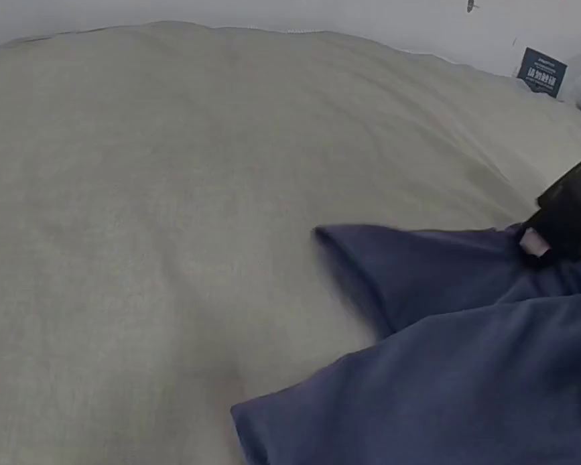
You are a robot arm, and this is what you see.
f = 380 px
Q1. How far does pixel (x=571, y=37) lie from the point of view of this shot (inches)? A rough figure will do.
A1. 36 in.

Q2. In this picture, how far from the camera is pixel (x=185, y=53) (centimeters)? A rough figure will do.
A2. 58 cm.

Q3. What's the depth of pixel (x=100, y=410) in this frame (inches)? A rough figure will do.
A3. 5 in.

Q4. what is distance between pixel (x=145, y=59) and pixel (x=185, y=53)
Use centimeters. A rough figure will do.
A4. 7 cm.

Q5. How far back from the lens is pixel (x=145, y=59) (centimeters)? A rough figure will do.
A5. 54 cm.

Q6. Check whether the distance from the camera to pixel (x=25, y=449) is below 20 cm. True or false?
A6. True.

